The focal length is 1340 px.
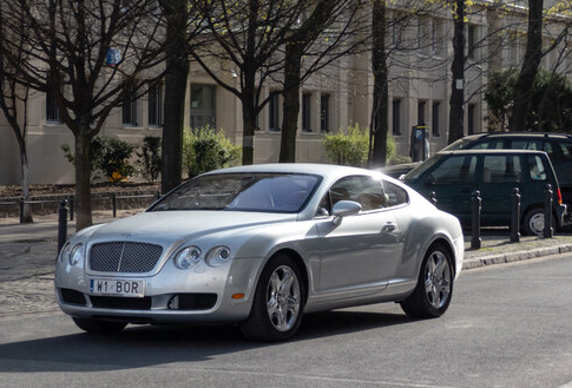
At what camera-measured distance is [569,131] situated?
2386 inches

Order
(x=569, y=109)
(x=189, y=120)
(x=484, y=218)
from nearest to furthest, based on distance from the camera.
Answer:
(x=484, y=218) < (x=189, y=120) < (x=569, y=109)

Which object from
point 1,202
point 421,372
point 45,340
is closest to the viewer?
point 421,372

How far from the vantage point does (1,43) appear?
17267mm

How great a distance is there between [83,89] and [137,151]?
2421cm

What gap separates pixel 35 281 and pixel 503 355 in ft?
24.9

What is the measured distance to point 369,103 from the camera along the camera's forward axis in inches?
2176

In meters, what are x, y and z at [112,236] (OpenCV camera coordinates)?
(-1.34, 0.33, 10.32)

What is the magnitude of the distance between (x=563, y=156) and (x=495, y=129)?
38358mm

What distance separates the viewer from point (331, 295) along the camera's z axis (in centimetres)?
1111

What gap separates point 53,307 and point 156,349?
371 centimetres

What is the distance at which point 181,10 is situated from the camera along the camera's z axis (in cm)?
1929

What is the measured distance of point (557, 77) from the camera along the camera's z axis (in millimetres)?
44059

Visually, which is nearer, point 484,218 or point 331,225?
point 331,225

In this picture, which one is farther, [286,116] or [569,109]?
[569,109]

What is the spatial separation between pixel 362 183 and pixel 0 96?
55.2 ft

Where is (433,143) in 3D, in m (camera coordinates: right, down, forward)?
(6.69, -2.30, 61.04)

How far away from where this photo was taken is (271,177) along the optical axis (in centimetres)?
1156

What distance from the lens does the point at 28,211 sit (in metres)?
28.1

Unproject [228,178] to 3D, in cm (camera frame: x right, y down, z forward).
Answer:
(-50, -13, 1168)

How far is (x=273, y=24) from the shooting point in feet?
67.9

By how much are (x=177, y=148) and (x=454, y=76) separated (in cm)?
1074

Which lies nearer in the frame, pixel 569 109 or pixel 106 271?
pixel 106 271
